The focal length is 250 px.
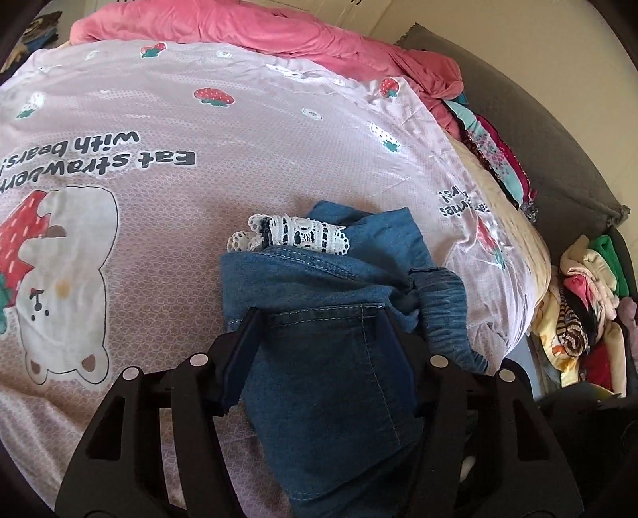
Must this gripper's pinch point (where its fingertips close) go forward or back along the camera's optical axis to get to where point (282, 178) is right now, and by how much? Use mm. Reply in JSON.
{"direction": "forward", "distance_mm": 90}

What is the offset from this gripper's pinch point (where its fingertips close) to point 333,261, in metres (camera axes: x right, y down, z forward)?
(0.008, -0.031, 0.006)

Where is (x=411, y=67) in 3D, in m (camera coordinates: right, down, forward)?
(0.424, -0.853, 0.825)

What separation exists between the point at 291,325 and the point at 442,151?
579mm

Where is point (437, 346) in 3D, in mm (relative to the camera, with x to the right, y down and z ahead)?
(68, 53, 123)

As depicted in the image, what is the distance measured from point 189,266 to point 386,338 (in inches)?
4.64

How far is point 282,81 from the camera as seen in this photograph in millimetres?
379

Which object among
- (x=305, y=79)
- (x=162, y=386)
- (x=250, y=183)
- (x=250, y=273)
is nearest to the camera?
(x=162, y=386)

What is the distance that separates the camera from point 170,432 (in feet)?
0.257

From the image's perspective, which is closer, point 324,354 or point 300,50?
point 324,354

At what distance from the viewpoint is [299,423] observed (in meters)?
0.088

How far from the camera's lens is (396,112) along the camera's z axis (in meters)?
0.512

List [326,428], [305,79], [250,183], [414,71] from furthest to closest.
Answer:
[414,71] → [305,79] → [250,183] → [326,428]

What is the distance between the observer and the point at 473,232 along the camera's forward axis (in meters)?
0.336

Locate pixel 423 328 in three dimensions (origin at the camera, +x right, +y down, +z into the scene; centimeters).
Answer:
(6.2, 4.5, 13.1)

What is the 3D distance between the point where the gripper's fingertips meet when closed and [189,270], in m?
0.082

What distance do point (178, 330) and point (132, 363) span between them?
33 millimetres

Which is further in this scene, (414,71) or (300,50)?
(414,71)

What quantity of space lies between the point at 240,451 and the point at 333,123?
0.403 meters

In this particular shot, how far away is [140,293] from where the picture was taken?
0.110 meters

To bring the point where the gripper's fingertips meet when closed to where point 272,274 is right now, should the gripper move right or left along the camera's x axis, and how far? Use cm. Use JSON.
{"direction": "left", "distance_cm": 2.3}

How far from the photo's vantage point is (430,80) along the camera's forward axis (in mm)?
846

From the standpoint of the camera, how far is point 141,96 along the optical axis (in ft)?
0.636

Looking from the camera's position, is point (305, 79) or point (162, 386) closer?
point (162, 386)

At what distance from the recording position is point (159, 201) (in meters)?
0.149

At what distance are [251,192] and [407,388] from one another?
0.179 metres

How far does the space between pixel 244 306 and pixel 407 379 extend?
7.9cm
